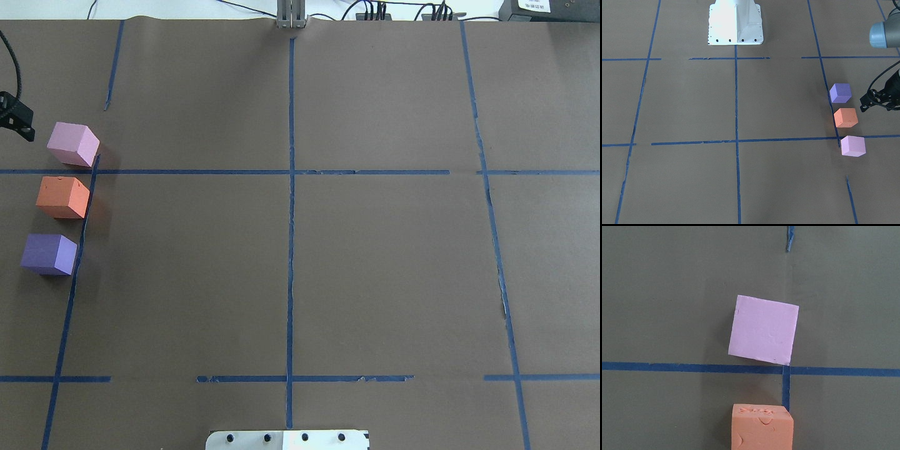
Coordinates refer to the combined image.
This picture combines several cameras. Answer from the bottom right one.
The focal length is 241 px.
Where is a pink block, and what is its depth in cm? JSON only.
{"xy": [764, 329], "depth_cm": 23.8}
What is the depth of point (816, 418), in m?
0.30
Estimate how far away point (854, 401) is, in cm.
30.0
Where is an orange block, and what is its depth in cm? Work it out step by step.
Pixel: (762, 434)
Endpoints: (731, 434), (793, 436)
Apparent size = √((793 − 731)² + (436 − 434)²) = 62 px
Actual size ≈ 5.7 cm
Distance = focal length × actual size / apparent size = 241 × 5.7 / 62 = 22.2 cm
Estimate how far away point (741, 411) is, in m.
0.25
